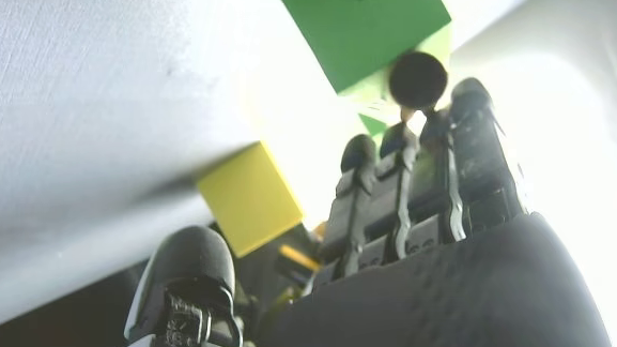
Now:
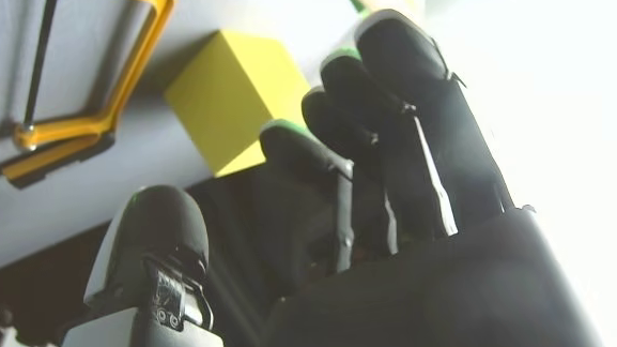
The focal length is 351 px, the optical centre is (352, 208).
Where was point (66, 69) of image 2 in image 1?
[150, 172]
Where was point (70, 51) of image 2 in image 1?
[162, 162]
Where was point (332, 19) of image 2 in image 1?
[331, 127]
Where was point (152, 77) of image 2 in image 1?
[198, 173]
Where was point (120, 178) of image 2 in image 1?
[114, 250]
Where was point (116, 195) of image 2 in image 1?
[99, 265]
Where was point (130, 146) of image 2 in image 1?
[144, 223]
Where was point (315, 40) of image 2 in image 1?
[314, 140]
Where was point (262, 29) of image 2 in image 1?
[286, 137]
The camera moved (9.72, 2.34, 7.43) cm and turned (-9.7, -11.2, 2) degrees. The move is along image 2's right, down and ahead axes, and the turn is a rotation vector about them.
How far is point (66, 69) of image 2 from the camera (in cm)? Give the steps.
Match in image 1: (150, 172)
Lens distortion: small
With the camera's turn undone = (150, 172) rotated by (9.7, 11.2, -2) degrees = (227, 122)
Parallax in x = 227 - 66 = 161 px
Pixels from centre = 227 - 352 = -125 px
Depth = (focal length × move right - pixels from centre × move ahead) / parallax = (351 × 9.72 - (-125) × 7.43) / 161 = (3411.72 - (-928.75)) / 161 = 4340.47 / 161 = 27.0 cm
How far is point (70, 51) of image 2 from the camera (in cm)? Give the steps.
Match in image 1: (162, 162)
Lens distortion: small
With the camera's turn undone = (162, 162) rotated by (9.7, 11.2, -2) degrees = (236, 111)
Parallax in x = 236 - 70 = 166 px
Pixels from centre = 236 - 352 = -116 px
Depth = (focal length × move right - pixels from centre × move ahead) / parallax = (351 × 9.72 - (-116) × 7.43) / 166 = (3411.72 - (-861.88)) / 166 = 4273.6 / 166 = 25.7 cm
